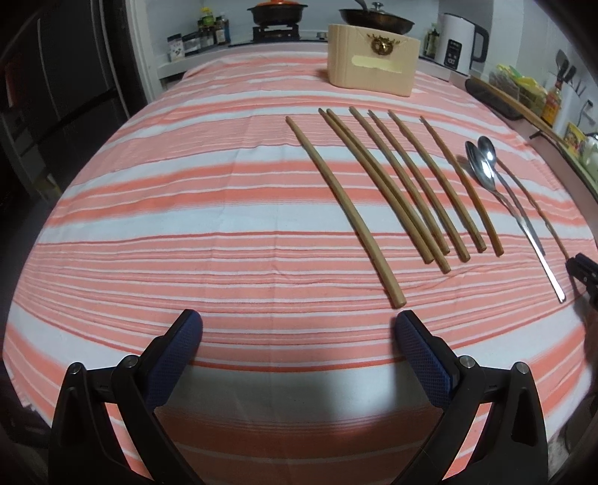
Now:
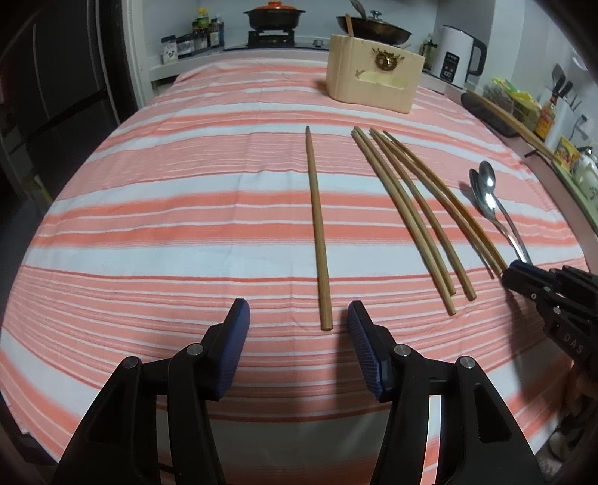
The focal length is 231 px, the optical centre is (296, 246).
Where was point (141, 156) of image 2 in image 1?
[148, 141]
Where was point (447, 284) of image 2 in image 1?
[440, 244]
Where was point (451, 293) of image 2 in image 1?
[444, 253]
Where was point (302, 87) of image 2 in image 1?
[304, 76]
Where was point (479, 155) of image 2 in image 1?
[480, 134]
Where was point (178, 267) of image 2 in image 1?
[175, 227]
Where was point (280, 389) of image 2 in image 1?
[257, 335]
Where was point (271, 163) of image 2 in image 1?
[267, 139]
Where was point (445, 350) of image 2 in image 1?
[437, 309]
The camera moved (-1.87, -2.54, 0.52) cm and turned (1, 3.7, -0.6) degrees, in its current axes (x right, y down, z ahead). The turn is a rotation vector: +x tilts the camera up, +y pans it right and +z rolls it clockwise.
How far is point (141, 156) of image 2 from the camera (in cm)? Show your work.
Match in image 1: (148, 141)
Lens distortion: too large to triangulate
Depth by eye ≈ 21.9 cm
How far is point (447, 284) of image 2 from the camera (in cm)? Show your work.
Match in image 1: (440, 244)
Lens distortion: too large to triangulate
Depth by eye ≈ 13.7 cm
